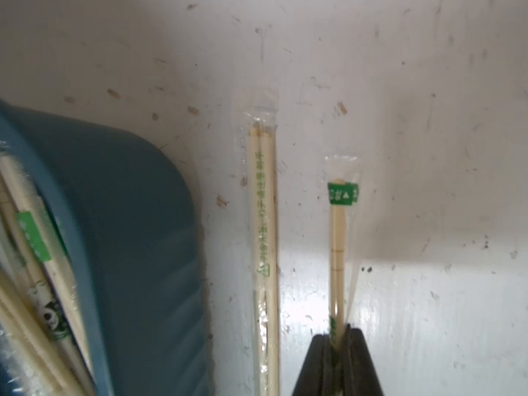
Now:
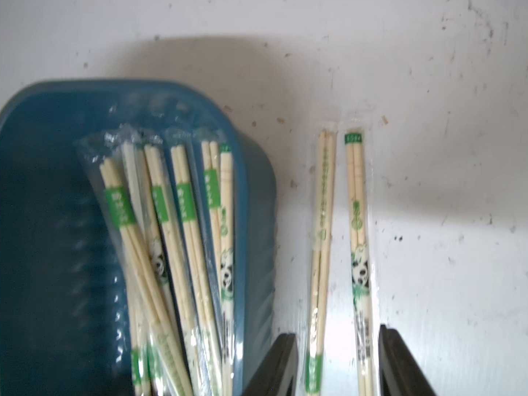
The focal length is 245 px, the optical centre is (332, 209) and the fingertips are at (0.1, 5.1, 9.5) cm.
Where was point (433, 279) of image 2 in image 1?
[412, 317]
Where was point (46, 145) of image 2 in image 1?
out of view
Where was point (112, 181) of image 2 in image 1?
out of view
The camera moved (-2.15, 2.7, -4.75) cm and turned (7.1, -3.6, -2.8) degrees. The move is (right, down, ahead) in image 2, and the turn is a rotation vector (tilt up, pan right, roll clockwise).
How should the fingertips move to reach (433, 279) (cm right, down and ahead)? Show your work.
Match in image 1: (412, 317)
Lens distortion: small
Without the rotation = (412, 317) rotated by (-7.1, 3.6, 2.8) degrees = (429, 363)
Parallax in y = 363 - 279 = 84 px
Pixels from centre = 363 - 209 = 154 px
Depth = (focal length × move down - pixels from centre × move ahead) / parallax = (245 × 2.7 - 154 × (-4.75)) / 84 = (661.5 - (-731.5)) / 84 = 1393 / 84 = 16.6 cm
Right of the camera ≈ 6.8 cm
Down from the camera ≈ 4.4 cm
Offset = (right, down, depth) - fingertips = (6.8, 4.4, 16.6) - (0.1, 5.1, 9.5) = (6.7, -0.7, 7.1) cm
Is that point where the fingertips would close? no
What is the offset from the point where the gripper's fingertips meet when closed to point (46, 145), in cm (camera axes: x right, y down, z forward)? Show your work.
Match in image 1: out of view, so can't triangulate
Depth by eye ≈ 15.3 cm
Right of the camera ≈ -17.9 cm
Down from the camera ≈ -3.7 cm
Offset = (right, down, depth) - fingertips = (-17.9, -3.7, 15.3) - (0.1, 5.1, 9.5) = (-18.0, -8.8, 5.8) cm
Is that point where the fingertips would close? no
